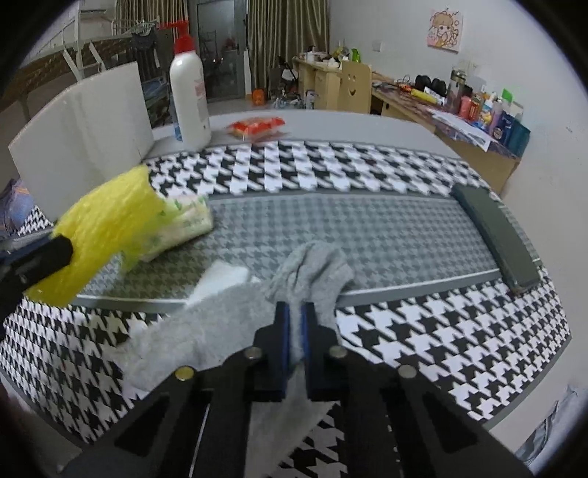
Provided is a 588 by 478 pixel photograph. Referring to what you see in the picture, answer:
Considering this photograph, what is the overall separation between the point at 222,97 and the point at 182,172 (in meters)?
3.848

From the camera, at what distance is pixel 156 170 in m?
0.251

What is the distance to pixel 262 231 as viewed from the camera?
0.181m

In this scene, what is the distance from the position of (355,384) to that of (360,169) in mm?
242

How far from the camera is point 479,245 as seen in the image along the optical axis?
0.181 meters

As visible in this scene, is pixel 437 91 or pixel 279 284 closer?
pixel 279 284

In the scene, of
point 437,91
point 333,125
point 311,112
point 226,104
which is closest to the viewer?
point 333,125

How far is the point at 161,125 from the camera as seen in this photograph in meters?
2.334

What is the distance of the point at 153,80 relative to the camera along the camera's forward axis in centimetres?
217.3

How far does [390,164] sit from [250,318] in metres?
0.257

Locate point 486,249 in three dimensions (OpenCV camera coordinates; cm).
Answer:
(20.8, -0.1, 17.9)

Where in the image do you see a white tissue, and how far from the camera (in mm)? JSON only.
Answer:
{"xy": [221, 276], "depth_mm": 151}

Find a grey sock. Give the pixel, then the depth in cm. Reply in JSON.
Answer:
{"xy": [312, 272], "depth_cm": 14.4}

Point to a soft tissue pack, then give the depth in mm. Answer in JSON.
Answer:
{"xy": [184, 224], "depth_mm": 161}

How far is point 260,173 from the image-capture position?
23.6 cm

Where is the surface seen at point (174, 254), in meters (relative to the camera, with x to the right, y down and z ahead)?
(-0.097, 0.004, 0.164)

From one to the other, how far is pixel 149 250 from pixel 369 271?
0.165m

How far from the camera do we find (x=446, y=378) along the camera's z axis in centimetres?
10.6

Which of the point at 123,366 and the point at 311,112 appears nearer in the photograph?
the point at 123,366

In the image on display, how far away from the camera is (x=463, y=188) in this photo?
22.5cm

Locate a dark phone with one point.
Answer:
(496, 239)

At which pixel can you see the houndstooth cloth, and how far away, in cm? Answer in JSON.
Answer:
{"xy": [423, 331], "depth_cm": 12.9}
